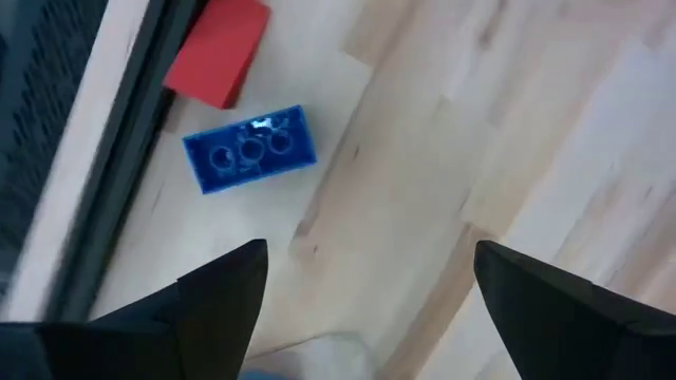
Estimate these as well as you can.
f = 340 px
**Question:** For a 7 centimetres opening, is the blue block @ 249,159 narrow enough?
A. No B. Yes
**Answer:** B.

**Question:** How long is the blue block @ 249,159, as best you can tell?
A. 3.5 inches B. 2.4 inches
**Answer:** B.

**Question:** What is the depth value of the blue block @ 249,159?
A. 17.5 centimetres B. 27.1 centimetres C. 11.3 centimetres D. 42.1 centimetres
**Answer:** A.

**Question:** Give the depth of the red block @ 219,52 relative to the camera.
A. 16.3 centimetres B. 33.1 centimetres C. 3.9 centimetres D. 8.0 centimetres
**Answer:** A.

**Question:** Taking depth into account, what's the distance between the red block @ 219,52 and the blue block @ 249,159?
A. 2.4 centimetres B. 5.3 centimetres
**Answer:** B.

